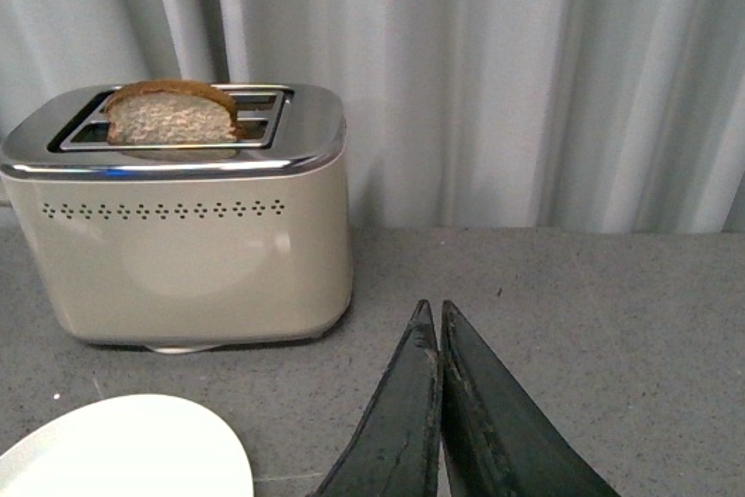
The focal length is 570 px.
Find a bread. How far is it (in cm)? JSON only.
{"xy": [153, 111], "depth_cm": 39.4}
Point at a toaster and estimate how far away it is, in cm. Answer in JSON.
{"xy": [192, 246], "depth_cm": 40.7}
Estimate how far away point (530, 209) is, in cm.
62.4
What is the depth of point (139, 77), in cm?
55.3
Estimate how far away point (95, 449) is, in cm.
39.0
